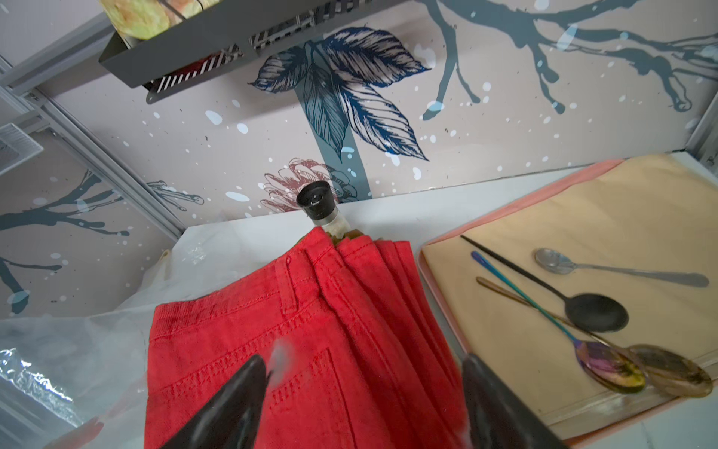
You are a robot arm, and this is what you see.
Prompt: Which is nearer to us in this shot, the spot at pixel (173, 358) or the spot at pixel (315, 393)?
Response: spot at pixel (315, 393)

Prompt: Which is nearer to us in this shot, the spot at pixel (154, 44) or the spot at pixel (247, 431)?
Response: spot at pixel (247, 431)

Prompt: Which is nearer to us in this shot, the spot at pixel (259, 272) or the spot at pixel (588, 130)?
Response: spot at pixel (259, 272)

